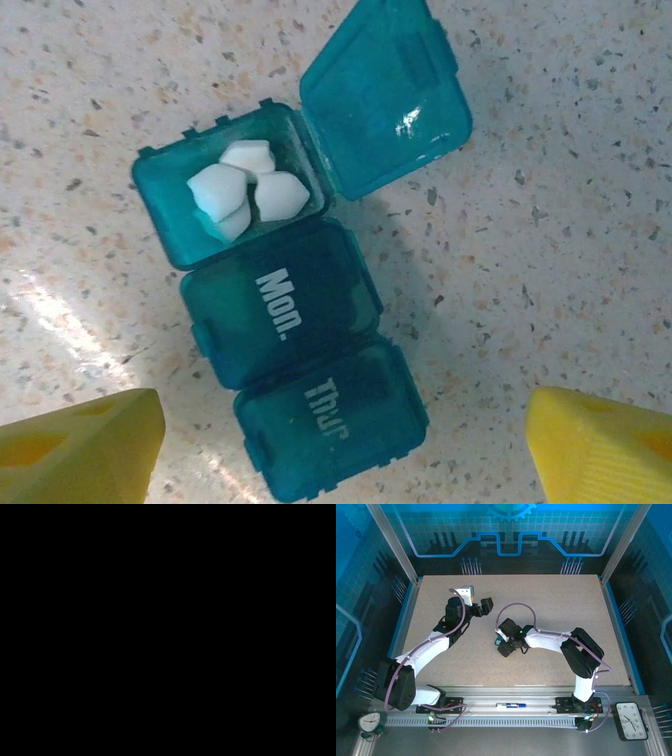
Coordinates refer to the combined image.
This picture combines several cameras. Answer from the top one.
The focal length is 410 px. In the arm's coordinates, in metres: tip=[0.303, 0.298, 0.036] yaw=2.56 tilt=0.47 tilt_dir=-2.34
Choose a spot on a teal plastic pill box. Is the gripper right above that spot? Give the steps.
Teal plastic pill box: pixel (295, 316)
Where the gripper would land: (343, 408)
Error right in the image ≈ -0.010 m
Error up in the image ≈ 0.021 m
Image right, in the arm's axes = (cos(yaw), sin(yaw)) = (cos(2.56), sin(2.56)) = (-0.836, 0.549)
Image up, in the arm's axes = (-sin(yaw), cos(yaw)) = (-0.549, -0.836)
Move = error right · image right + error up · image up = -0.010 · (-0.836, 0.549) + 0.021 · (-0.549, -0.836) = (-0.003, -0.023) m
Target = tip + move = (0.303, 0.298) + (-0.003, -0.023) = (0.300, 0.275) m
Length of the move = √((-0.003)² + (-0.023)²) = 0.023 m
Lined up (within 0.02 m)? 0.023 ≥ 0.02, so no
